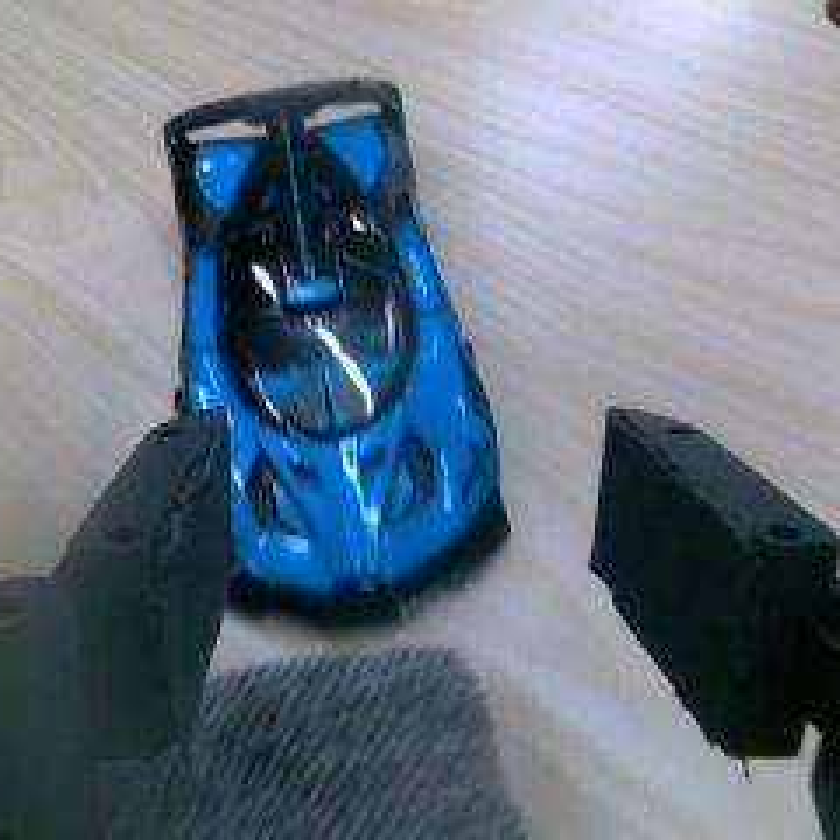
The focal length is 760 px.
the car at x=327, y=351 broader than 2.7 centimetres yes
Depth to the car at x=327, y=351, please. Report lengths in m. 0.169 metres
